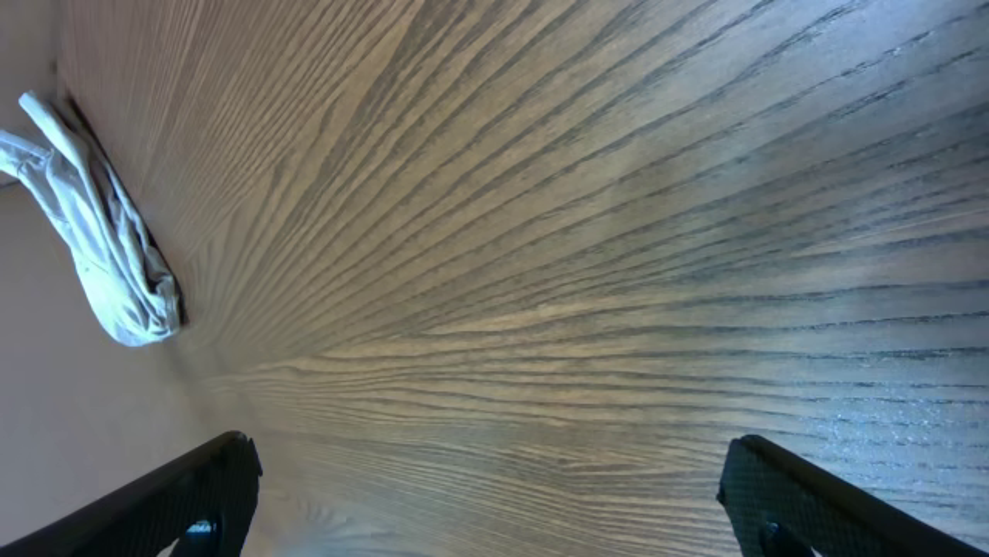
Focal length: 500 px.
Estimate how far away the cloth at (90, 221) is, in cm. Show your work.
Physical size ≈ 26.1 cm
Endpoints: (41, 145), (165, 336)
Apparent size = √((165 − 41)² + (336 − 145)²) = 228 px
Depth = focal length × physical size ÷ apparent size = 500 × 26.1 ÷ 228 = 57.2 cm
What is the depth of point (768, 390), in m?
0.149
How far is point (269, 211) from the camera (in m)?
0.329
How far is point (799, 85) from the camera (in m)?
0.115
